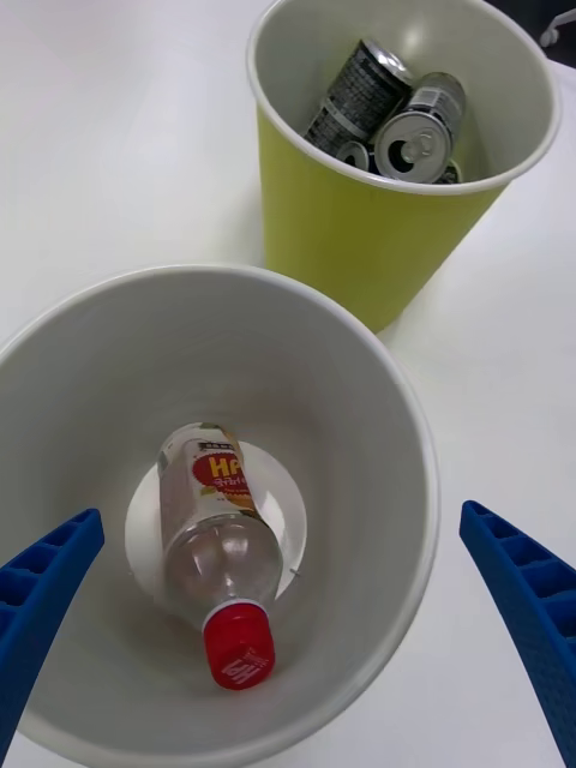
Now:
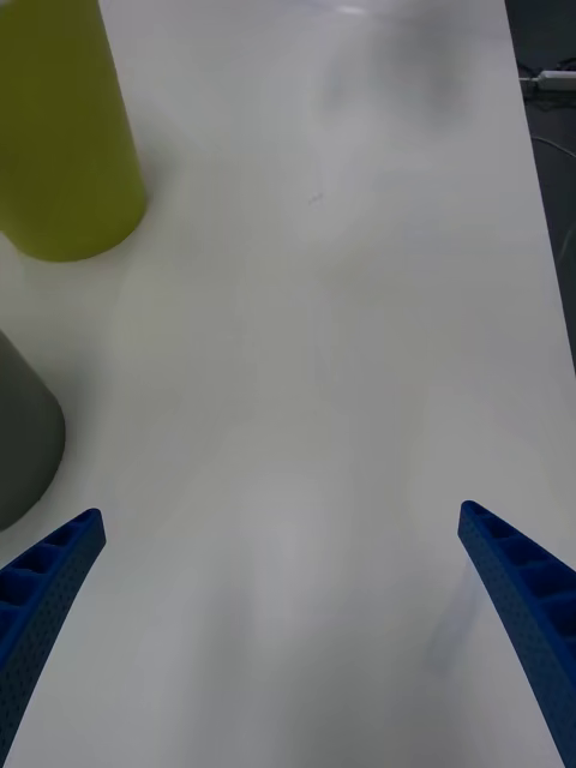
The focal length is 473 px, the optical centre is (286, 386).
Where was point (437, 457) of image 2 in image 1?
out of view
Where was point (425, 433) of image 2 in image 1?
out of view
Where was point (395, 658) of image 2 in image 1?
out of view
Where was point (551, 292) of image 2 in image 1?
out of view
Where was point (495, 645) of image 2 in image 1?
out of view
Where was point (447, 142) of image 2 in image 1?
out of view
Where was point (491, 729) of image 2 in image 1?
out of view
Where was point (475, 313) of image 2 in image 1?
out of view
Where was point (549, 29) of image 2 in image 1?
out of view
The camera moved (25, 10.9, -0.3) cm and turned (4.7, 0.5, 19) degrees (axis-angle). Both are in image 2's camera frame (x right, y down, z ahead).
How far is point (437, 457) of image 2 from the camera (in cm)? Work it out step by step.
Match in image 1: out of view, so can't triangulate
Depth ≈ 37.9 cm
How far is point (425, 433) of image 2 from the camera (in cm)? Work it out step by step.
Match in image 1: out of view, so can't triangulate
Depth ≈ 38.8 cm
